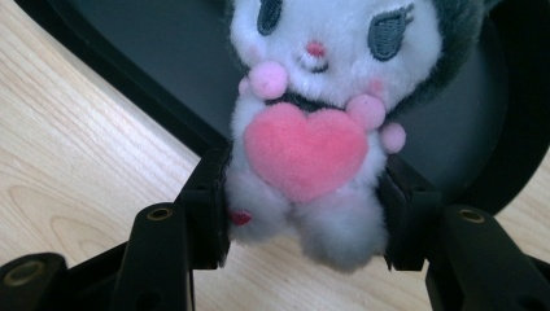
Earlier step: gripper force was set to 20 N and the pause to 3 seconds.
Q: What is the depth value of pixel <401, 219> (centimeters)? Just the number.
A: 7.0
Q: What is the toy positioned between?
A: The two black gripper fingers.
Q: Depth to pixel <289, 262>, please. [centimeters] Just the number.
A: 16.3
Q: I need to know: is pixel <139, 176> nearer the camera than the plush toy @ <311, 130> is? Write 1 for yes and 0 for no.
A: 0
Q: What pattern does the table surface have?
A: The table has a light wood grain pattern.
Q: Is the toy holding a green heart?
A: No, the heart is pink.
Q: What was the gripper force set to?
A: 20 N
